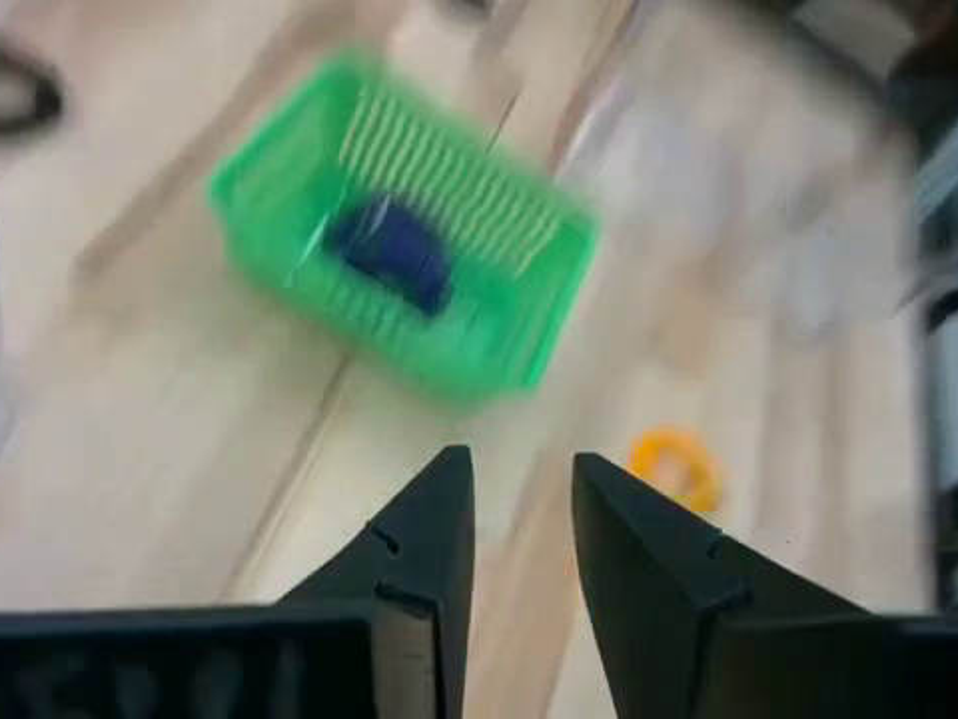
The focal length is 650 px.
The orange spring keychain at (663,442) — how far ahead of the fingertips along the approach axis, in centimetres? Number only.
23.5
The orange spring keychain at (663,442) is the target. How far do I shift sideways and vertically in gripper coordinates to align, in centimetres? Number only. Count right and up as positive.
[9.8, -11.2]
